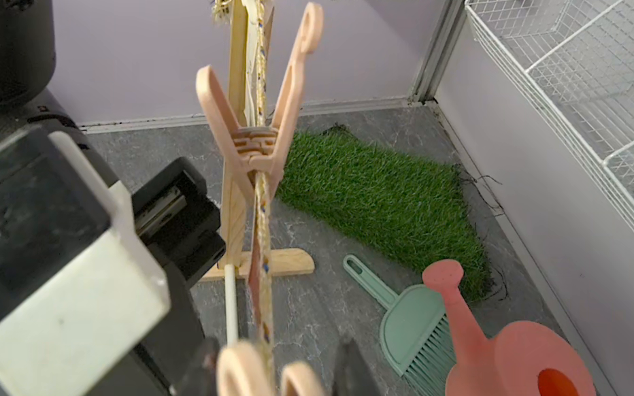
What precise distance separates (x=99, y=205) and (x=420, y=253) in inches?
22.83

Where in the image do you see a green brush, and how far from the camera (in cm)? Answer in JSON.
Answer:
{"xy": [411, 332], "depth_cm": 60.8}

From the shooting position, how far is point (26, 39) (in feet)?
0.43

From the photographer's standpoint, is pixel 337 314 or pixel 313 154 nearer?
pixel 337 314

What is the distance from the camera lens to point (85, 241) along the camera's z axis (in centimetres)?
8.6

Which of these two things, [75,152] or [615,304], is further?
[615,304]

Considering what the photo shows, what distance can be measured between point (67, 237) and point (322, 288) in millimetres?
552

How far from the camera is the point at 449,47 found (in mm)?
831

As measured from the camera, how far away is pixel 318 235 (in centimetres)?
66.9

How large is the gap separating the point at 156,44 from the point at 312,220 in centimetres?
35.3

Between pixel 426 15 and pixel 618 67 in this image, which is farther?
pixel 426 15

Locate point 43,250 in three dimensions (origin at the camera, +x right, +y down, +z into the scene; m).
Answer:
(-0.051, 0.009, 0.083)

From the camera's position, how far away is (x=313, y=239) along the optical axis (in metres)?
0.66

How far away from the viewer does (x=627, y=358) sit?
60.7 centimetres

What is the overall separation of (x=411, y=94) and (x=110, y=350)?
0.88 metres

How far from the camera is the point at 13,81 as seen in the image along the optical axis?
0.14m

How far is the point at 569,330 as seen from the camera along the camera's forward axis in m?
0.66

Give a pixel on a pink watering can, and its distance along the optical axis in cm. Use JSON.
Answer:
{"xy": [519, 390], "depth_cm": 47.1}

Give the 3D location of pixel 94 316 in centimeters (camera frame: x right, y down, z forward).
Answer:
(-4.2, 2.0, 8.7)
